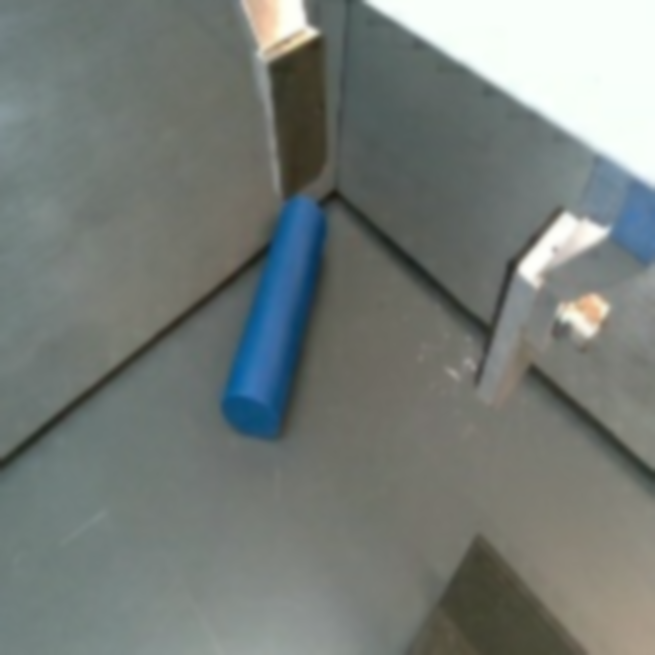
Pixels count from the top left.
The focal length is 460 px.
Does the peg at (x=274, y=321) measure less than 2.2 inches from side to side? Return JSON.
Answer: {"estimate": true}
